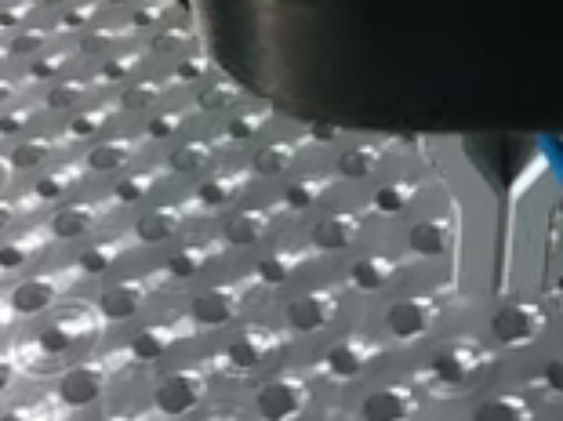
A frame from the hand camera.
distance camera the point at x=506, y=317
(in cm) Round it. 20 cm
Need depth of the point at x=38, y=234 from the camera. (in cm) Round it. 25 cm
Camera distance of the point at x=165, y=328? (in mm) 219 mm
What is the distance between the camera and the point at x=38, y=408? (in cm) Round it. 21 cm
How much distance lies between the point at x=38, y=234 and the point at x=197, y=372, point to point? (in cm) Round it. 6 cm
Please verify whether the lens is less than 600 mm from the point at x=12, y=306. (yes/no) yes
